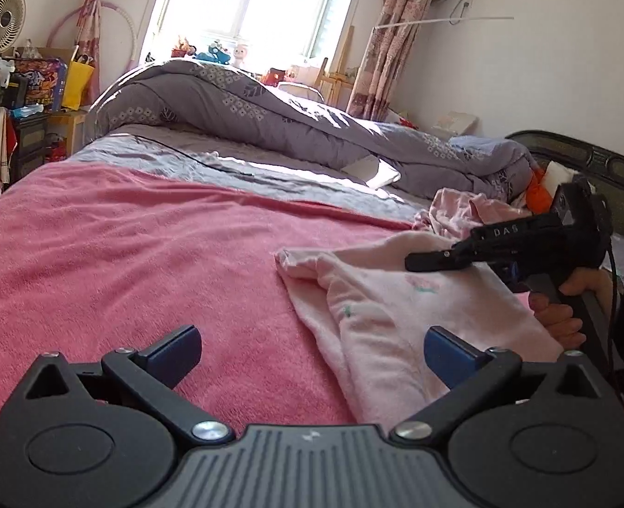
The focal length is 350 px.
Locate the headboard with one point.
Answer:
(609, 178)

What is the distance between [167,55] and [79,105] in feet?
3.361

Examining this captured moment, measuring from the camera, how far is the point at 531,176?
131.8cm

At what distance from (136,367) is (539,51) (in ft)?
7.748

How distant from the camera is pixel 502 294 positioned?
235 mm

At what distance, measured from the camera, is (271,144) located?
103.1 cm

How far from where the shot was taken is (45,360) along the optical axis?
7.3 centimetres

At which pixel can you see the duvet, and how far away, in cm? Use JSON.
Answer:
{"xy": [266, 118], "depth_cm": 100.1}

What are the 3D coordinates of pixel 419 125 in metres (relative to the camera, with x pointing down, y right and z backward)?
(-0.998, 0.831, -2.470)

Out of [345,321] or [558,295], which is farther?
[558,295]

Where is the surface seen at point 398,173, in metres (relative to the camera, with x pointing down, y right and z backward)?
(-0.248, 0.268, -1.034)

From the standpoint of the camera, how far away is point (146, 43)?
194.6 cm

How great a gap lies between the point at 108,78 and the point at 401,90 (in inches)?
87.46

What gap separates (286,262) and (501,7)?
103.32 inches

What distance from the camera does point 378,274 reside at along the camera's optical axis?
0.266 meters

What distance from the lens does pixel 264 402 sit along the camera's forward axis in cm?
15.2

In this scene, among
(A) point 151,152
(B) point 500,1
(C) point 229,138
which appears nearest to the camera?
(A) point 151,152

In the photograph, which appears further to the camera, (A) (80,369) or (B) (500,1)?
(B) (500,1)

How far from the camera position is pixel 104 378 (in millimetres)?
80
